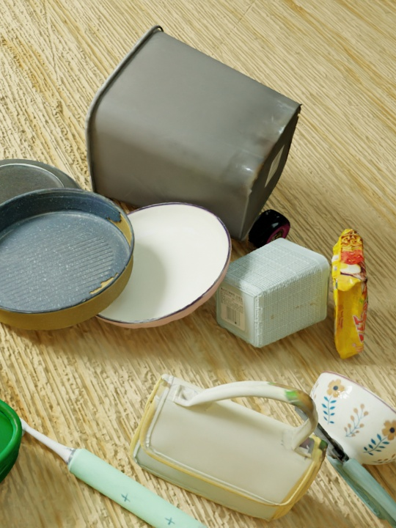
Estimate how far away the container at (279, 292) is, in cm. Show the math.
Edges: (216, 293), (328, 293)
True size ≈ 13.4 cm
Size in the image = 328 - 216 = 112 px
Focal length ≈ 670 px
Distance from the camera = focal length * true size / size in the image = 670 * 13.4 / 112 = 80.2 cm
